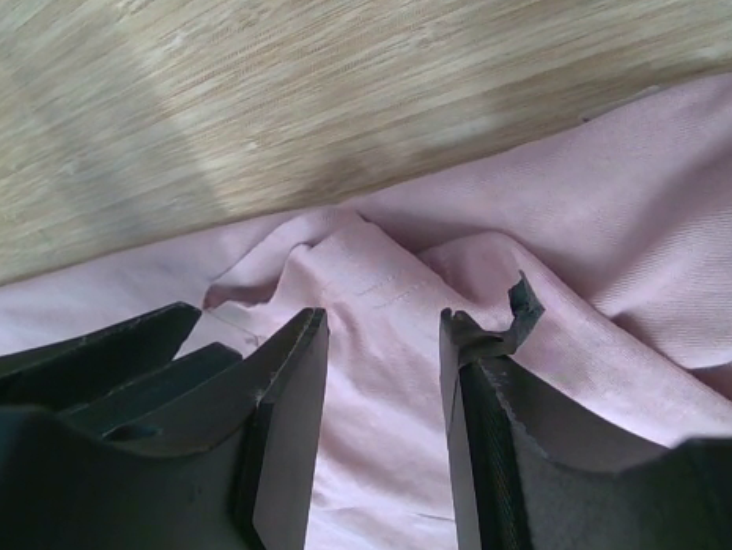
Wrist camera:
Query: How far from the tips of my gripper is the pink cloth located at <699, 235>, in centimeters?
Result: ~7.6 centimeters.
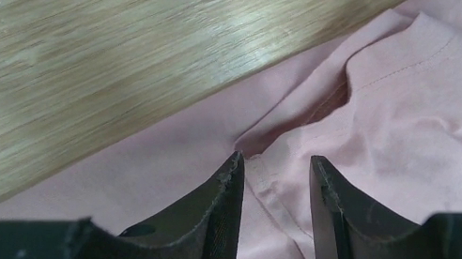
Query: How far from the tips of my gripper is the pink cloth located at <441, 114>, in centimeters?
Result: ~9.5 centimeters.
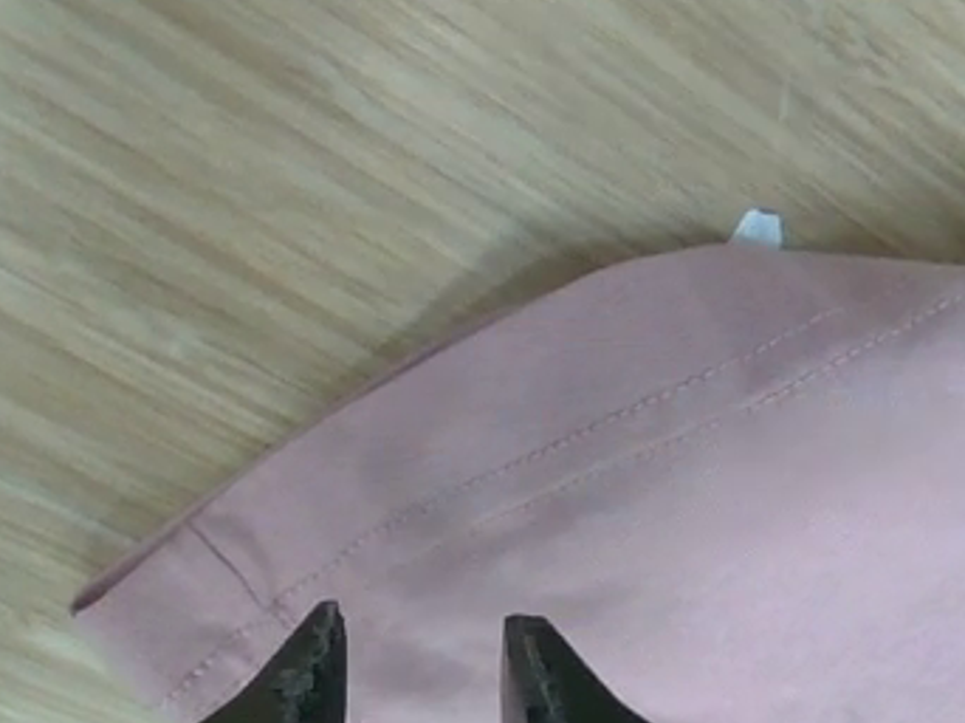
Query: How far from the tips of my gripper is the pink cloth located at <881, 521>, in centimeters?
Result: ~8.6 centimeters.
